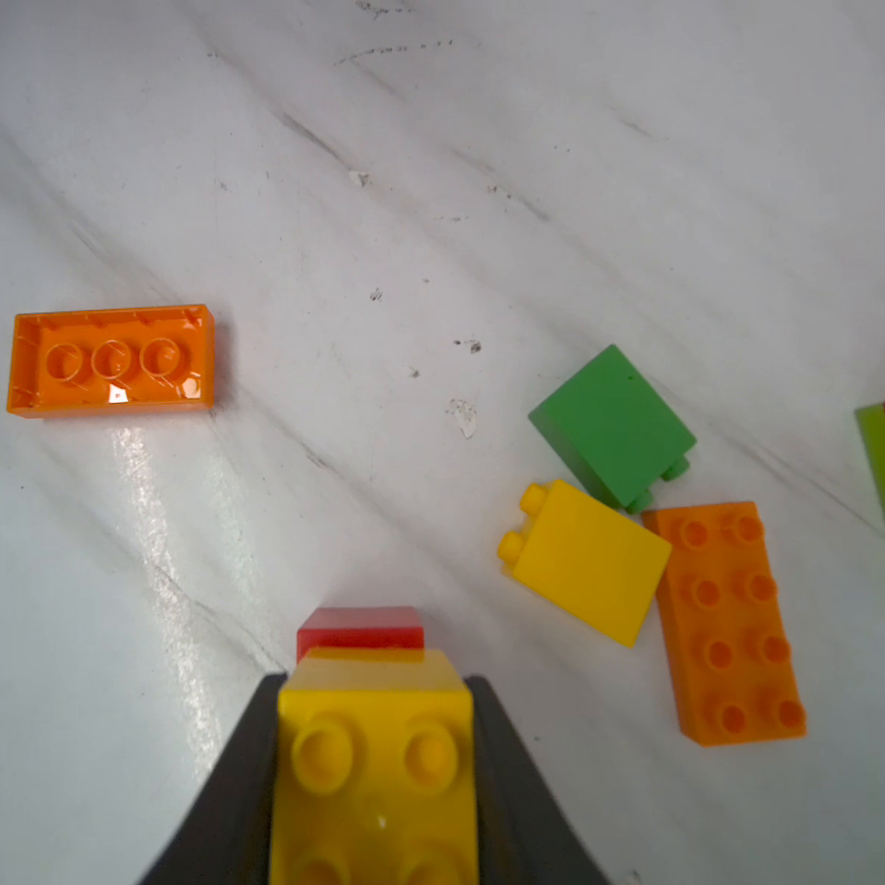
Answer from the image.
Would the small green studded plastic brick near (605, 421) mostly fit inside a crop of the image's left half?
no
A laser rangefinder at the camera fires one pulse that strikes both the small green studded plastic brick near (605, 421) and the yellow brick near (376, 817). Does the reflection off the small green studded plastic brick near (605, 421) come back earlier?
no
To move the view from the yellow brick near (376, 817) over to the small green studded plastic brick near (605, 421), should the camera pan left or right?
right
Trimming the image upward from its lower edge, which of the small green studded plastic brick near (605, 421) or the yellow brick near (376, 817) is the first to be trimmed off?
the yellow brick
